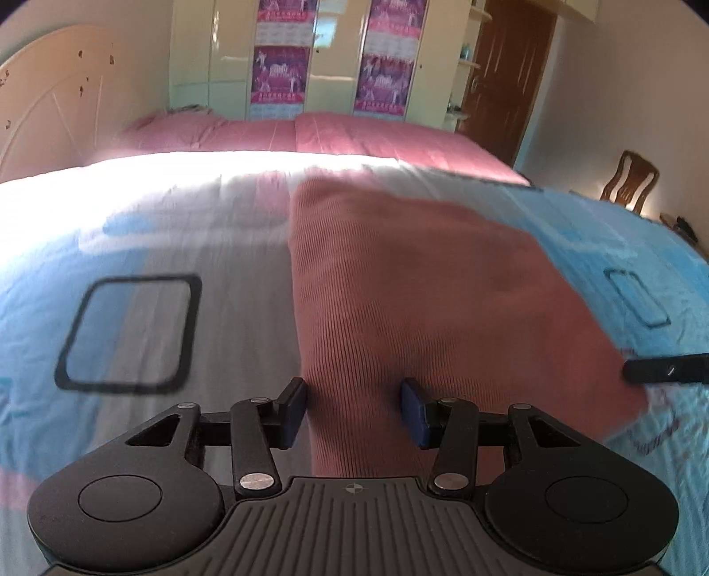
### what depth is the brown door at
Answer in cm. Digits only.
242

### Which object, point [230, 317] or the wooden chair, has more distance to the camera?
wooden chair

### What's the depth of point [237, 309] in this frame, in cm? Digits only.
24

